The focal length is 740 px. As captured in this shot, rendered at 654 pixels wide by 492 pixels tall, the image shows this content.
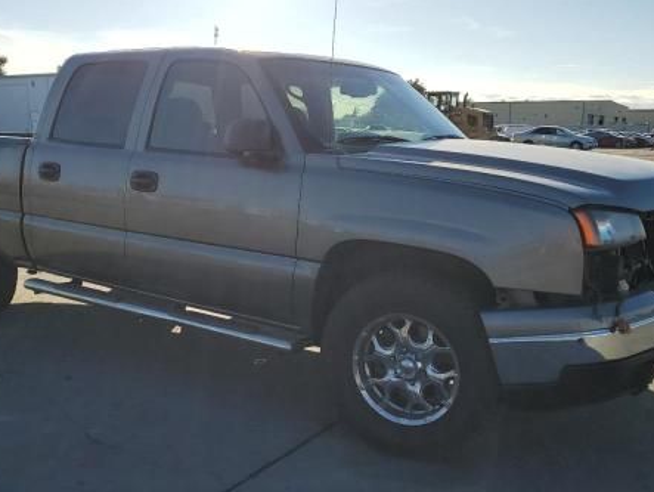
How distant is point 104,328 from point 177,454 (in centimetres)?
234

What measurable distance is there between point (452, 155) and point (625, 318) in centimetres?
113

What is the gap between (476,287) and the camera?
11.1ft

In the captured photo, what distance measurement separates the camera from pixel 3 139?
206 inches

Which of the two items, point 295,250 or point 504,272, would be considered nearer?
point 504,272

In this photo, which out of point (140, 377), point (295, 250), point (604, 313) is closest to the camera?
point (604, 313)

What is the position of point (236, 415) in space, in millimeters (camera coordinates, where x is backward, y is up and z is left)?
(-3981, -923, 490)

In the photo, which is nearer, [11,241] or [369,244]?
[369,244]

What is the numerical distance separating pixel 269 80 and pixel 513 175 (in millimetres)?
1442

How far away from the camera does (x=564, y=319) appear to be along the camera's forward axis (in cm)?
304

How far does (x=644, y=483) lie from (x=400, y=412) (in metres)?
1.12

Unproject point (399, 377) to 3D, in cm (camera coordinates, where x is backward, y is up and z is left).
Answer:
(-352, -63, -34)

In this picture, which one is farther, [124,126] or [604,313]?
[124,126]

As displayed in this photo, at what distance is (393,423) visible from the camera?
3483 mm

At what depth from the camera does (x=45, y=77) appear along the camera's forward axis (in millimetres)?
47511

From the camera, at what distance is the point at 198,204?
13.3 feet

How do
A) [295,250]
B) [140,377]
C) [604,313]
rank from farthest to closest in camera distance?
[140,377] → [295,250] → [604,313]

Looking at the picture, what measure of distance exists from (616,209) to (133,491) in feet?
7.85

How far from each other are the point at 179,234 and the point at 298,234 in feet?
2.77

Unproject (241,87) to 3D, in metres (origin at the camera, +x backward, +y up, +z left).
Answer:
(-4.12, 0.88, 0.48)

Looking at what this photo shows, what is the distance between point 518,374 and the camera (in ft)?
10.3

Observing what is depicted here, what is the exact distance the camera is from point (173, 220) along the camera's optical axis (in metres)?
4.18

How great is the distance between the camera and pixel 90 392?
13.9 ft
